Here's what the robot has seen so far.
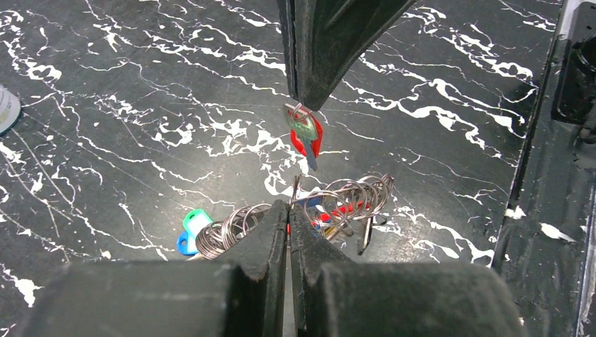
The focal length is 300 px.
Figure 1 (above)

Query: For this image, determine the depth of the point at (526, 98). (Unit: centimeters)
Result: 33.7 centimetres
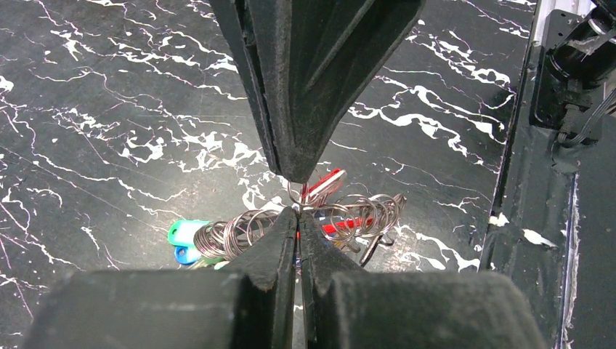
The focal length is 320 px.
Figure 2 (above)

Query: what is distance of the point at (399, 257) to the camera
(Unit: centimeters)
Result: 27.2 centimetres
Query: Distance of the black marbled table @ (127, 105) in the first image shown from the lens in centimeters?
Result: 33.8 centimetres
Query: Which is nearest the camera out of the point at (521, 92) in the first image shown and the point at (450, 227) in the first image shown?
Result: the point at (450, 227) in the first image shown
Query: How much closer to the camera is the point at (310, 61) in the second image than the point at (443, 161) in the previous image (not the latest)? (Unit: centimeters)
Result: 20.5 centimetres
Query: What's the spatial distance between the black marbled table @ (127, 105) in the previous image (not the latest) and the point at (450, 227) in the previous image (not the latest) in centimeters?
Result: 35.8 centimetres
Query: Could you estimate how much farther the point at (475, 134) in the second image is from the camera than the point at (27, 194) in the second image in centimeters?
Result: 4.7 centimetres
